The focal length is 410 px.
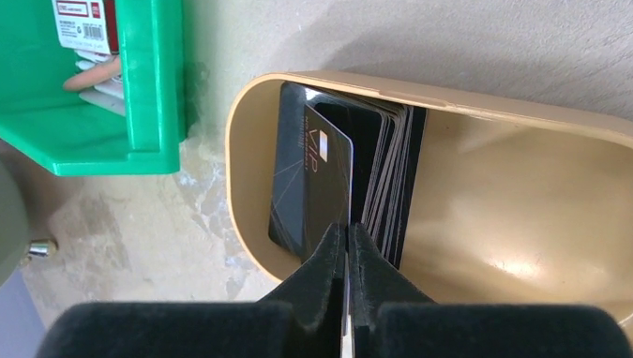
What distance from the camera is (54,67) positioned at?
340 mm

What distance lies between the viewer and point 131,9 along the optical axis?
22.4 cm

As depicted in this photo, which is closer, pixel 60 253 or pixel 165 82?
pixel 165 82

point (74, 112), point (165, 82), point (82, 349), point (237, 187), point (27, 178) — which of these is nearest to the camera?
point (82, 349)

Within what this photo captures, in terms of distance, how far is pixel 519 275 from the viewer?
165 mm

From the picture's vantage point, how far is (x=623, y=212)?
0.136 metres

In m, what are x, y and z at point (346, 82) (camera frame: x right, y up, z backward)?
(0.012, 0.037, -0.154)

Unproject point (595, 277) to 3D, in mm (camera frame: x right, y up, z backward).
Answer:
(108, -38, -147)

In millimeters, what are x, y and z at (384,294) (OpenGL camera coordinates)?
(14, -24, -82)

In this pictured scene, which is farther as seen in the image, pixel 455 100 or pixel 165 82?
pixel 165 82

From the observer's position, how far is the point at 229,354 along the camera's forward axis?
3.2 cm

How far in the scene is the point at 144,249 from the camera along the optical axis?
38.2 centimetres

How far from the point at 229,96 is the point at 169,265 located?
0.180 meters

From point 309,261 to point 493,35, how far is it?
0.374 ft

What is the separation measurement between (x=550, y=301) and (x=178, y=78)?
9.58 inches

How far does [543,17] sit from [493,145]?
5.0 cm

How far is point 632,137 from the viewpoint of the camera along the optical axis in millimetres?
99

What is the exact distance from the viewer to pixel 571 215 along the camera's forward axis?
0.482 feet

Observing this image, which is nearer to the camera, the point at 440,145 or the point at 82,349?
the point at 82,349

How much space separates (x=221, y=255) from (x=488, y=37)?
0.233 metres

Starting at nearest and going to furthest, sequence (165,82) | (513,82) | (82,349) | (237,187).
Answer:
(82,349) < (513,82) < (237,187) < (165,82)

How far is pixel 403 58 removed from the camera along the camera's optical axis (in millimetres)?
178

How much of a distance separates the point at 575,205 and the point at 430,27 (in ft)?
0.300
